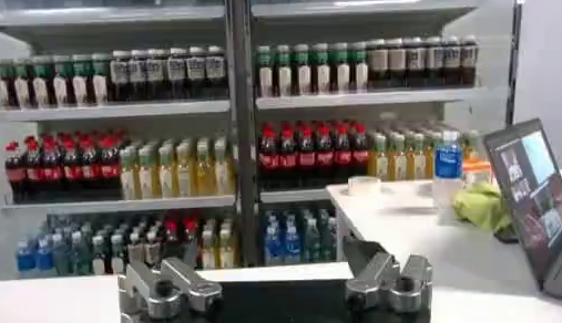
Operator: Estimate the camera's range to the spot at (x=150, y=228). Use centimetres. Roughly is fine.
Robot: Roughly 152 centimetres.
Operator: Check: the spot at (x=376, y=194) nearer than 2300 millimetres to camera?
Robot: Yes
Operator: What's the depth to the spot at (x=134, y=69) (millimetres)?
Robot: It's roughly 1355 millimetres from the lens.
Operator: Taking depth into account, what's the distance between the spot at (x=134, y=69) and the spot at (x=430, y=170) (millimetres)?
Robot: It comes to 1193 millimetres.
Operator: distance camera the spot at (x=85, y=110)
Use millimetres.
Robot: 1312 millimetres.
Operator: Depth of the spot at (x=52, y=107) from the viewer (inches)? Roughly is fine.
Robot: 52 inches.
